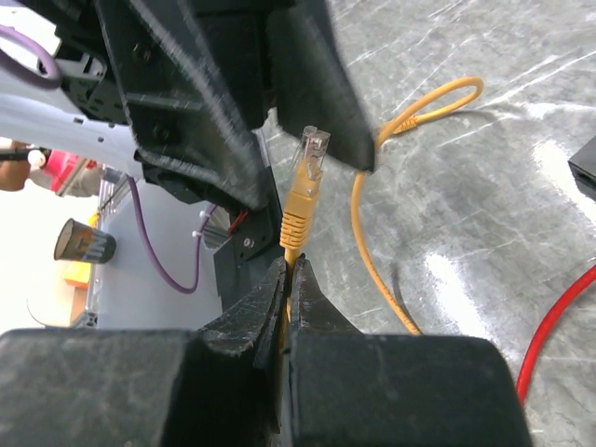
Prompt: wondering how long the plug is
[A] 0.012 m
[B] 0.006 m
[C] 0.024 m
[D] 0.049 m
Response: [D] 0.049 m

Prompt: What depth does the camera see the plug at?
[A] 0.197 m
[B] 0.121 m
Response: [B] 0.121 m

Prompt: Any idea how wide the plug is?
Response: 0.010 m

